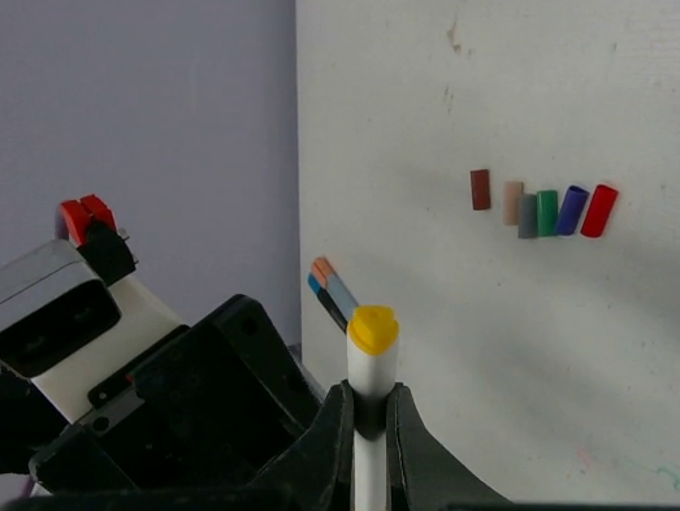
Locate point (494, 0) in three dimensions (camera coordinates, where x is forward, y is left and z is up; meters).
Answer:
(0.348, -0.106, 0.174)

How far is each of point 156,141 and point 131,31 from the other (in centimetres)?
12.1

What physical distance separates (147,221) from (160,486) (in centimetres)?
49.8

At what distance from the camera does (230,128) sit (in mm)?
683

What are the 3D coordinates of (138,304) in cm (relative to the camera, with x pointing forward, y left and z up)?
(23.1, 8.9, -2.2)

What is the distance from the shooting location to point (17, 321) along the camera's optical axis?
0.583 ft

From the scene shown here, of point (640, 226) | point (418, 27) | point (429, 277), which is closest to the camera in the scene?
point (640, 226)

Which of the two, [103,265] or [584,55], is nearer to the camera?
[103,265]

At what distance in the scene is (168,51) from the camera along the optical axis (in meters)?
0.620

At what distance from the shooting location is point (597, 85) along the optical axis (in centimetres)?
28.7

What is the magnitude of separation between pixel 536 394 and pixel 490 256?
0.358 feet

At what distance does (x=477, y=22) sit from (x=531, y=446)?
318mm

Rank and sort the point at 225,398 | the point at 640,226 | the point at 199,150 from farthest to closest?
1. the point at 199,150
2. the point at 640,226
3. the point at 225,398

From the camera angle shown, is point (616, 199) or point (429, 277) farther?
point (429, 277)

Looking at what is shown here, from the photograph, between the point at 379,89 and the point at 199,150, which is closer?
the point at 379,89

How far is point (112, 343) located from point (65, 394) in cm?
2.7

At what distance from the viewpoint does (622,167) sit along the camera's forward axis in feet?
0.920

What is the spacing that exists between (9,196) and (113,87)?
16.7 cm

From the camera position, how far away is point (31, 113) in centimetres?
57.7

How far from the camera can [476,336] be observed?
418 mm

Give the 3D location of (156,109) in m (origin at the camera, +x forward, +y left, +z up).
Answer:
(0.634, 0.218, 0.173)

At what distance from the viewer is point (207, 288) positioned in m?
0.741

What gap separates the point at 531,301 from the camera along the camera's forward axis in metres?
0.358
